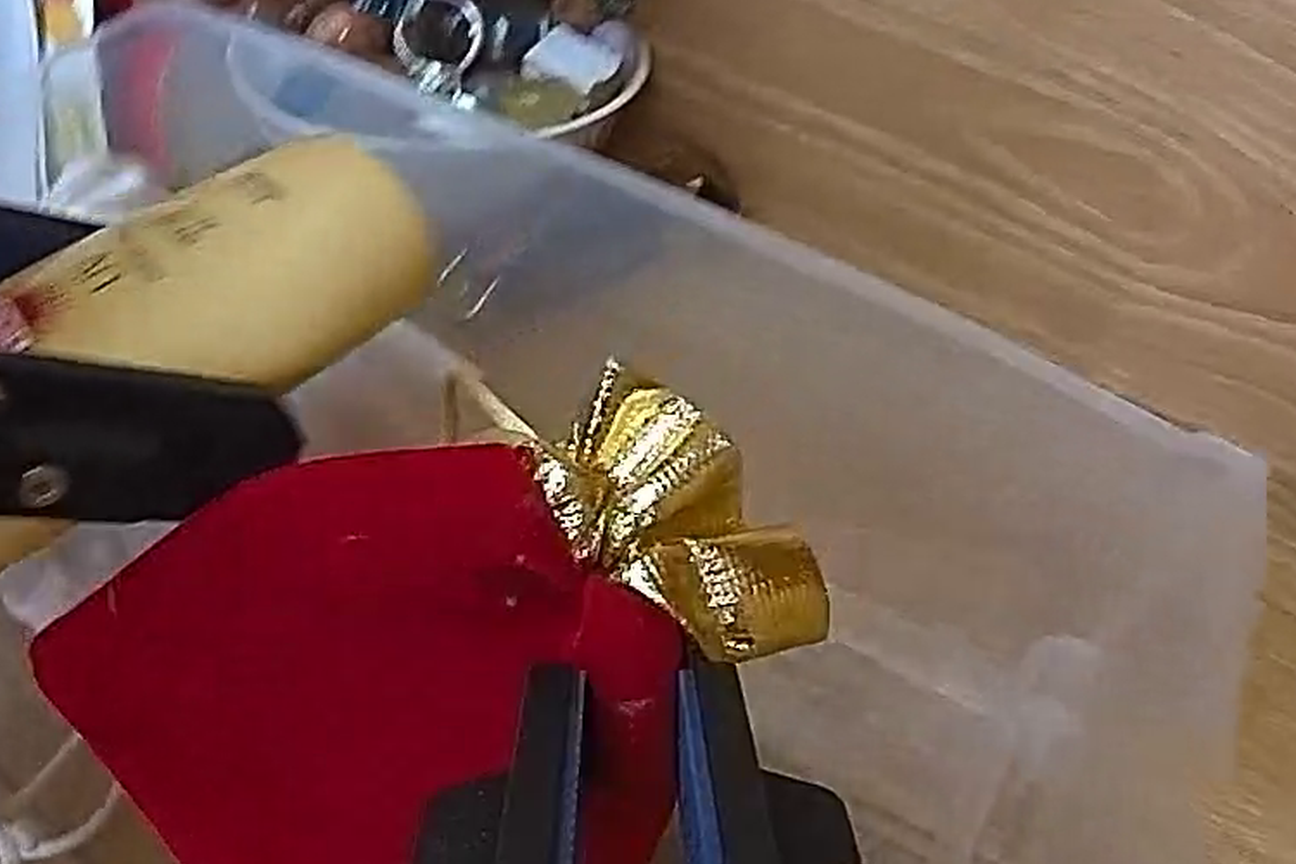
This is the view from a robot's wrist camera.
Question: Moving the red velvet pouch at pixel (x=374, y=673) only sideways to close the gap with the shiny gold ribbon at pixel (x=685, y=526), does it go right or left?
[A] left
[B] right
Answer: B

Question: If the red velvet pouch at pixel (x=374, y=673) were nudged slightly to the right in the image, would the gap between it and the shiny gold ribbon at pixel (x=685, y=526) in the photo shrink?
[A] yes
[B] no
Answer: A

